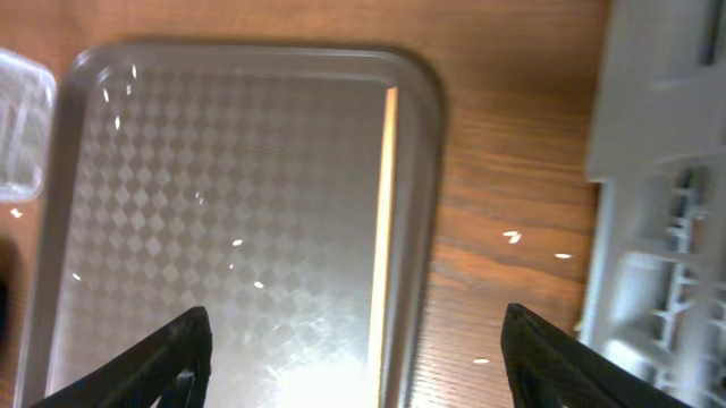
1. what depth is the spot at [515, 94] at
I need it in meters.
0.228 m
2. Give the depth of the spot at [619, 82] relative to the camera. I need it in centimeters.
20.6 cm
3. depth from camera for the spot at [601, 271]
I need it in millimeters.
178 mm
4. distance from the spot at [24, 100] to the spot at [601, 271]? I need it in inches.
15.9 in
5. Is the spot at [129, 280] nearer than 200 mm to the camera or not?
no
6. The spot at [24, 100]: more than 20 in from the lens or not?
no
